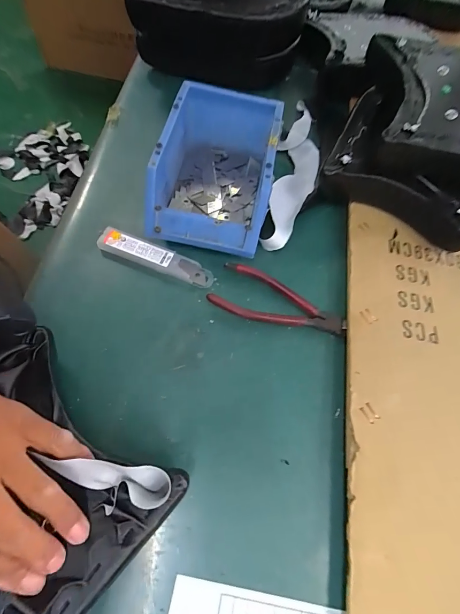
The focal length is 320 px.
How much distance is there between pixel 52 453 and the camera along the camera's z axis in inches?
7.94

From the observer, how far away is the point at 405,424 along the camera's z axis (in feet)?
0.931

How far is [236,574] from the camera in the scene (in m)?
0.243

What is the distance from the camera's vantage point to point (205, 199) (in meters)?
0.380

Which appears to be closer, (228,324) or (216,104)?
(228,324)

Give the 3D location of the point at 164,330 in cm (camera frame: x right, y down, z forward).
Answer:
(-6.6, 2.3, 32.0)

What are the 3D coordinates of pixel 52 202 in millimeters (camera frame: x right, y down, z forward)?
(-667, -391, 1200)

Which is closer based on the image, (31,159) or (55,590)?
(55,590)

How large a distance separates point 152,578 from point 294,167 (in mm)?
452

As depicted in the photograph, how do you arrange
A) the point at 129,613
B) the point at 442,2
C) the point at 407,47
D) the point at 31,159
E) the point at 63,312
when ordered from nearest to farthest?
1. the point at 129,613
2. the point at 63,312
3. the point at 407,47
4. the point at 442,2
5. the point at 31,159

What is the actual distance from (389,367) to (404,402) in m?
0.033

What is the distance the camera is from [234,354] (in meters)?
0.313

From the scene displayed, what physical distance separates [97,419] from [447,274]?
15.61 inches

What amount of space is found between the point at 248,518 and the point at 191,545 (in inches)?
1.93

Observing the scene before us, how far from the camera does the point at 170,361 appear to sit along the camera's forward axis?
307mm

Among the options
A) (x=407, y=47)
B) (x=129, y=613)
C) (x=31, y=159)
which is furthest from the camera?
(x=31, y=159)

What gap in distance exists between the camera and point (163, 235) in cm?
33.2

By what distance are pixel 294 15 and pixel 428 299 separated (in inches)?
15.45

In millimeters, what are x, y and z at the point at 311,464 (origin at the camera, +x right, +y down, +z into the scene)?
(70, 137, 277)

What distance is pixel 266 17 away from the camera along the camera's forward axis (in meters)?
0.394

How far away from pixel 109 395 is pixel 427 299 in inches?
13.30

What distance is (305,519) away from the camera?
26.1cm

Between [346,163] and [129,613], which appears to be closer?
[129,613]
